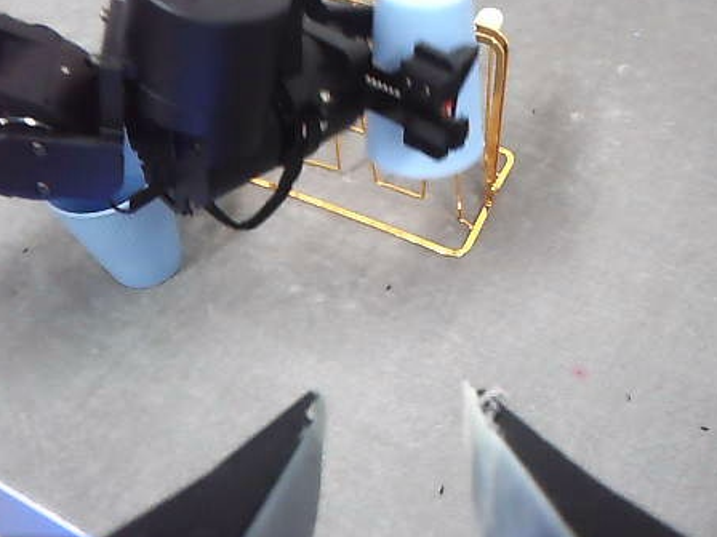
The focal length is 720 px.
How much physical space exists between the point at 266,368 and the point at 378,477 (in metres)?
0.115

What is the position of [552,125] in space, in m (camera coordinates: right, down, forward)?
(0.177, -0.131, 0.647)

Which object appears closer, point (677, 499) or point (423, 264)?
point (677, 499)

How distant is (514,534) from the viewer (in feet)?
0.328

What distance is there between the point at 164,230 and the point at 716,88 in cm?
51.1

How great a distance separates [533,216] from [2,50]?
0.414 meters

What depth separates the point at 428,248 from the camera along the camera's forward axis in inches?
22.82

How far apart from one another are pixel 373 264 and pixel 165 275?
16.2 centimetres

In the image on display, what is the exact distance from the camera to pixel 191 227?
60.7 cm

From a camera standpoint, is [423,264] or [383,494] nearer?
[383,494]

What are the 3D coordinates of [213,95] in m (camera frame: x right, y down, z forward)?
(-0.057, -0.069, 0.291)

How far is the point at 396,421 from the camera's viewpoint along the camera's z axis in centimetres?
49.9

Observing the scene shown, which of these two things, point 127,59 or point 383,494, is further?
point 383,494

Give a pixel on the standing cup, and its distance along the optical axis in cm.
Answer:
[140,245], 52.9 cm

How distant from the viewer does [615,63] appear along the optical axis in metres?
0.688

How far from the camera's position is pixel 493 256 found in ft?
1.872

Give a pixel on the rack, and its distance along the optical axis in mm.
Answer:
[466, 216], 595 mm

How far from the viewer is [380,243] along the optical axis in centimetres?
58.6

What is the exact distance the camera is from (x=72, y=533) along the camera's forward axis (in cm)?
47.3
